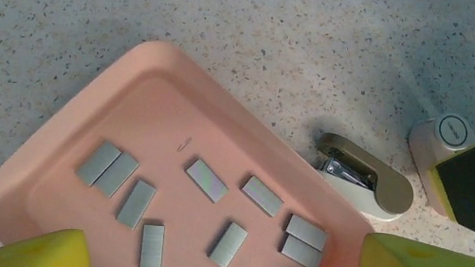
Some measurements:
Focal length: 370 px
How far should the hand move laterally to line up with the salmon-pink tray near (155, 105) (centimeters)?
4.4 centimeters to the left.
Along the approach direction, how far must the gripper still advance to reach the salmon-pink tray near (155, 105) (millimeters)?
147 millimeters.
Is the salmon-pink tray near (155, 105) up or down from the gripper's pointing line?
Down.
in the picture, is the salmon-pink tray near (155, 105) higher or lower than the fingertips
Higher.
